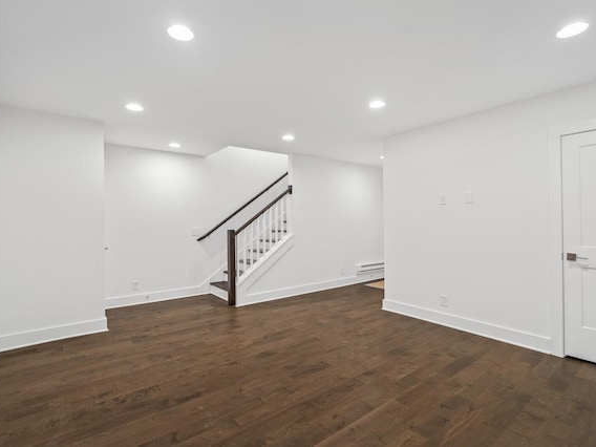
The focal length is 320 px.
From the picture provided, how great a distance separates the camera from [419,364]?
2.79 m

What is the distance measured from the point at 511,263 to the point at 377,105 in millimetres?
2150

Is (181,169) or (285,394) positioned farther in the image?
(181,169)

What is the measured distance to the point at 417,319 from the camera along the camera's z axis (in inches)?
160

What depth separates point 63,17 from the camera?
1.89 meters

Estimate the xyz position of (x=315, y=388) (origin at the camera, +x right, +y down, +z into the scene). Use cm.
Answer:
(13, 125, 241)

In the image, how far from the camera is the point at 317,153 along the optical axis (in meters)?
5.56

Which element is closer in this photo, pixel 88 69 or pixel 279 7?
pixel 279 7

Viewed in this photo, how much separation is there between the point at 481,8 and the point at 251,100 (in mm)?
2046

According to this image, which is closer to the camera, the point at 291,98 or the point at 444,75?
the point at 444,75

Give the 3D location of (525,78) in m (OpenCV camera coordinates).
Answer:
(1.94, -1.24, 2.68)

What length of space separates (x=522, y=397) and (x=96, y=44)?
3.86 m

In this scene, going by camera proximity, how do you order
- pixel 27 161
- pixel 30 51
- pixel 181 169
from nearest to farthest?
1. pixel 30 51
2. pixel 27 161
3. pixel 181 169

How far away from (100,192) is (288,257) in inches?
113

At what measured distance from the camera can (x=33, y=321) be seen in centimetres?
344

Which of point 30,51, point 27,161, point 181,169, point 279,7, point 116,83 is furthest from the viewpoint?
point 181,169

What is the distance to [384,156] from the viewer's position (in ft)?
15.0

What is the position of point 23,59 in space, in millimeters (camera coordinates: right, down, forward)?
(-2026, -1213, 2383)

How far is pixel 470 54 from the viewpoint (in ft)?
7.56

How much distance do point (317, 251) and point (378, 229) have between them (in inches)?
70.0

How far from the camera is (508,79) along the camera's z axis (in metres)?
2.70

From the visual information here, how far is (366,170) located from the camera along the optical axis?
21.8 feet

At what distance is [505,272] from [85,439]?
12.4ft
